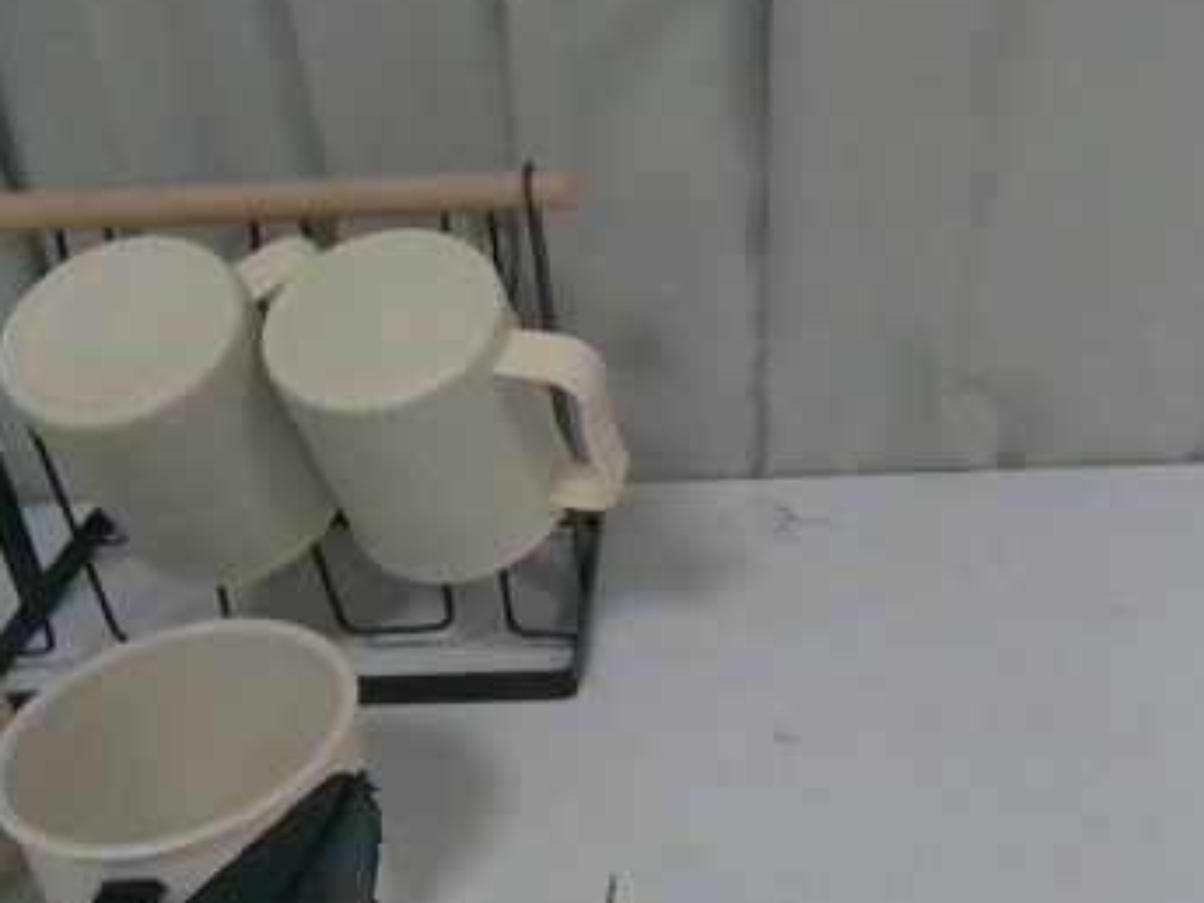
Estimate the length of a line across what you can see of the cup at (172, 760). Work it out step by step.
True size ≈ 9.3 cm
Opposite edges: (23, 851), (344, 658)
Size in pixels = √((344 - 23)² + (851 - 658)²) = 375 px
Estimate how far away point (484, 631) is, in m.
0.538
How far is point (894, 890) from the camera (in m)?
0.429
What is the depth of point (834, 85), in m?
0.514
